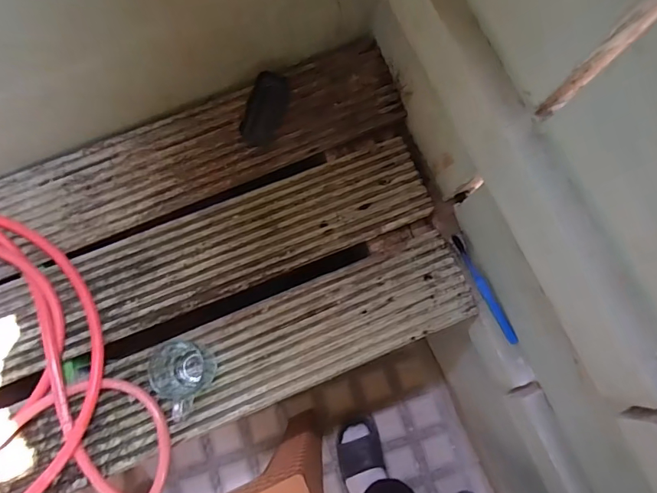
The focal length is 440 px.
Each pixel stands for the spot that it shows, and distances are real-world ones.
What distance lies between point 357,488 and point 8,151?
0.988m

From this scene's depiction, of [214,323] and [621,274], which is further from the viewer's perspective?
[214,323]

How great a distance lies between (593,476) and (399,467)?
1.898 feet

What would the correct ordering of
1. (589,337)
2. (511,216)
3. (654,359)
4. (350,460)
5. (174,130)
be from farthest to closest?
(350,460) > (174,130) > (511,216) > (589,337) > (654,359)

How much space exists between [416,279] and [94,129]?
531 mm

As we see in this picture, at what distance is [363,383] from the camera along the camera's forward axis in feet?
3.720

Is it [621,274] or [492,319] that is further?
[492,319]

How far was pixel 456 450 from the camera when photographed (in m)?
1.115

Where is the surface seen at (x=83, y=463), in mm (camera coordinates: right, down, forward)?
(-330, 292, 587)

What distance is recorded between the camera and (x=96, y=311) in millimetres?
638

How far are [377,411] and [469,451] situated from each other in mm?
253

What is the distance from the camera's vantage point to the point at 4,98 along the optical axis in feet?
1.784

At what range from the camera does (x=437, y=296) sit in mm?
657

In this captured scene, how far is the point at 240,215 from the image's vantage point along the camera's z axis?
68.0 cm

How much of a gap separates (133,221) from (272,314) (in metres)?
0.256

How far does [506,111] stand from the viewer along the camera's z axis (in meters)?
0.429

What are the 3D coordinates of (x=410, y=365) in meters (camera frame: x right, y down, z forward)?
(0.218, 0.315, 1.153)

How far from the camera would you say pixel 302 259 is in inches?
26.26

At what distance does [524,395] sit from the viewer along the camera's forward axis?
0.666 metres

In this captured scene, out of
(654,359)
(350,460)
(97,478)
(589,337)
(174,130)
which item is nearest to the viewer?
(654,359)

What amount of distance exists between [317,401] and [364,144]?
69.1 centimetres

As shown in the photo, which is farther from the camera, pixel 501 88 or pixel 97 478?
pixel 97 478

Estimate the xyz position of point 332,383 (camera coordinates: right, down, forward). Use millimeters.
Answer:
(11, 349, 1114)
